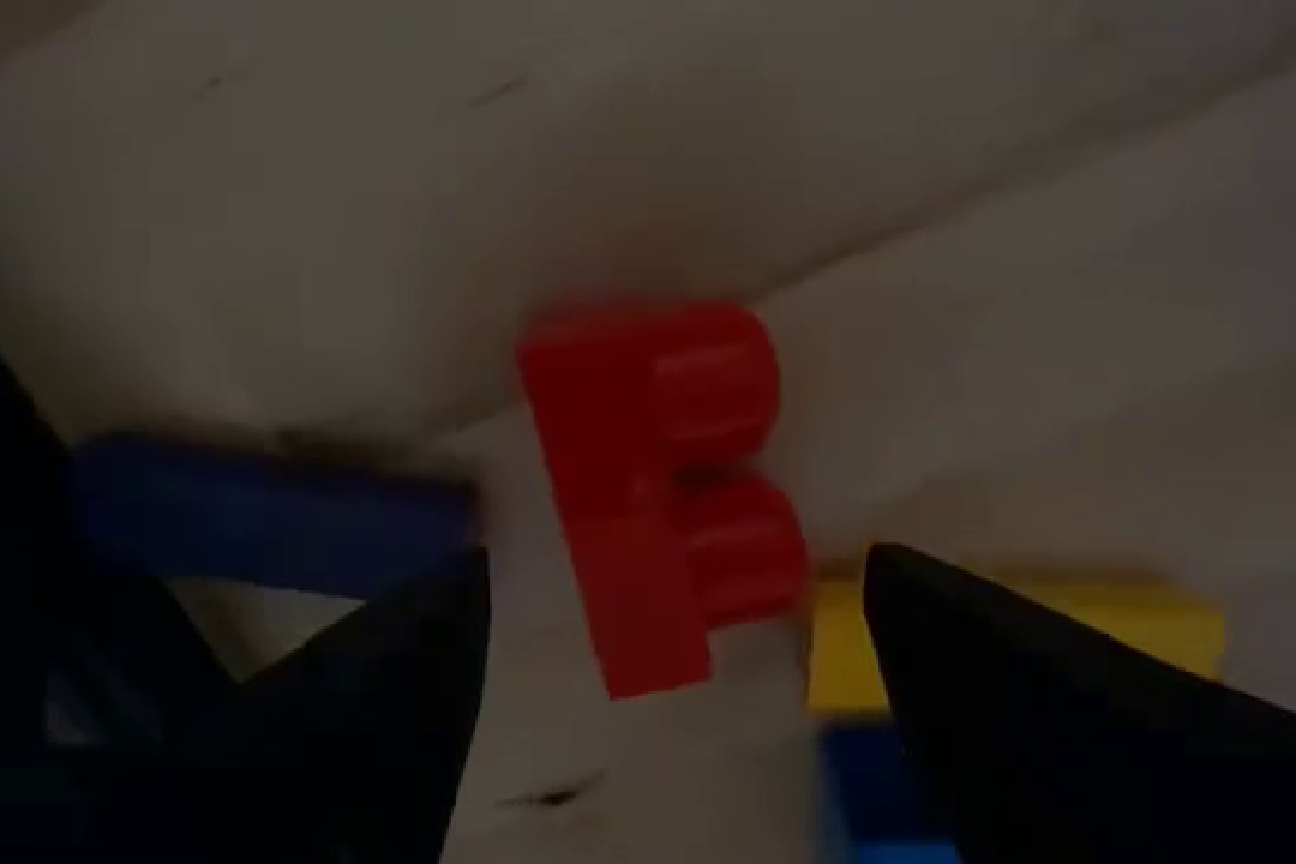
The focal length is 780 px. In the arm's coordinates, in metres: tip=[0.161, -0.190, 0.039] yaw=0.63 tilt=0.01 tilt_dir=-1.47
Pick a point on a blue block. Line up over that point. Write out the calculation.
Blue block: at (190, 512)
Going straight down, the gripper lands at: (676, 502)
Gap right in the picture ≈ -0.094 m
Gap up in the picture ≈ -0.010 m
Picture right, in the arm's axes = (cos(yaw), sin(yaw)) = (cos(0.63), sin(0.63)) = (0.808, 0.589)
Picture up, in the arm's axes = (-sin(yaw), cos(yaw)) = (-0.589, 0.808)
Move = gap right × picture right + gap up × picture up = -0.094 × (0.808, 0.589) + (-0.010) × (-0.589, 0.808) = (-0.070, -0.063) m
New position = tip + move = (0.161, -0.190) + (-0.070, -0.063) = (0.091, -0.253) m
Length of the move = √((-0.070)² + (-0.063)²) = 0.094 m
Already lined up (within 0.02 m)? 0.094 ≥ 0.02, so no
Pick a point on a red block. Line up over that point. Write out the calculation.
Red block: at (649, 380)
Going straight down, the gripper lands at: (676, 502)
Gap right in the picture ≈ -0.005 m
Gap up in the picture ≈ 0.021 m
Picture right, in the arm's axes = (cos(yaw), sin(yaw)) = (cos(0.63), sin(0.63)) = (0.808, 0.589)
Picture up, in the arm's axes = (-sin(yaw), cos(yaw)) = (-0.589, 0.808)
Move = gap right × picture right + gap up × picture up = -0.005 × (0.808, 0.589) + 0.021 × (-0.589, 0.808) = (-0.016, 0.014) m
New position = tip + move = (0.161, -0.190) + (-0.016, 0.014) = (0.145, -0.176) m
Length of the move = √((-0.016)² + 0.014²) = 0.021 m
Already lined up (within 0.02 m)? 0.021 ≥ 0.02, so no
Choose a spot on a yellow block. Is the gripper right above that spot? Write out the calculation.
Yellow block: at (1155, 620)
Going straight down, the gripper lands at: (676, 502)
Gap right in the picture ≈ 0.090 m
Gap up in the picture ≈ -0.026 m
Picture right, in the arm's axes = (cos(yaw), sin(yaw)) = (cos(0.63), sin(0.63)) = (0.808, 0.589)
Picture up, in the arm's axes = (-sin(yaw), cos(yaw)) = (-0.589, 0.808)
Move = gap right × picture right + gap up × picture up = 0.090 × (0.808, 0.589) + (-0.026) × (-0.589, 0.808) = (0.088, 0.032) m
New position = tip + move = (0.161, -0.190) + (0.088, 0.032) = (0.249, -0.158) m
Length of the move = √(0.088² + 0.032²) = 0.094 m
Lined up (within 0.02 m)? 0.094 ≥ 0.02, so no
